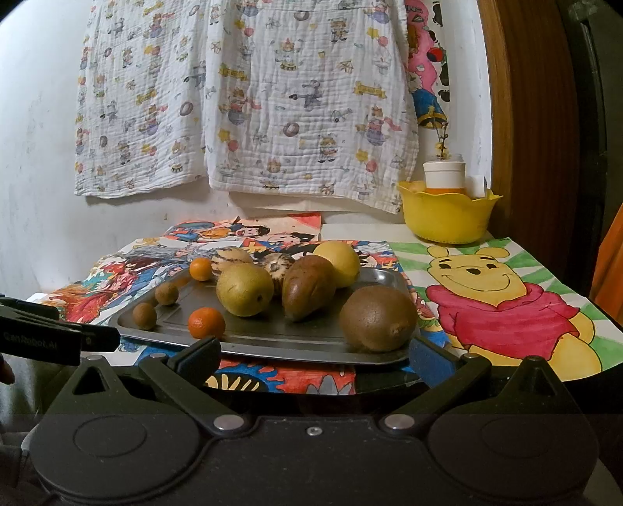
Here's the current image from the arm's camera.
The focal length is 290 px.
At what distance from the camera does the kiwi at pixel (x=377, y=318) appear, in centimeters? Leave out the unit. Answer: 19.9
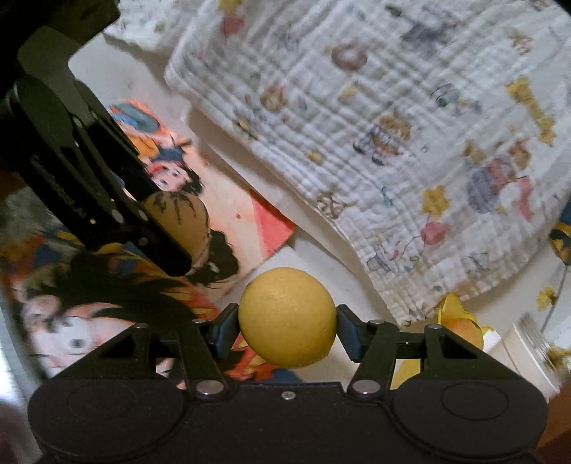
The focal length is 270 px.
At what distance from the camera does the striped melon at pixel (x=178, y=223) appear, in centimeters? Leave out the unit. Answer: 15.2
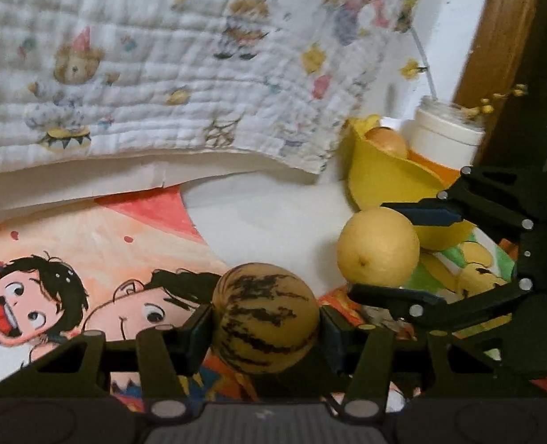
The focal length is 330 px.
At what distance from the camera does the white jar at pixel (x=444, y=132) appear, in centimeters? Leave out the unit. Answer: 30.3
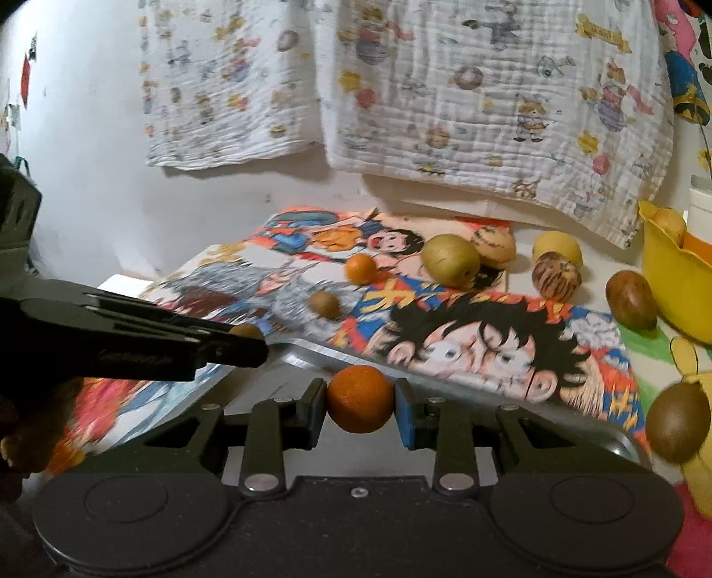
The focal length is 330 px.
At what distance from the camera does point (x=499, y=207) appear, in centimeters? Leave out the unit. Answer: 40.7
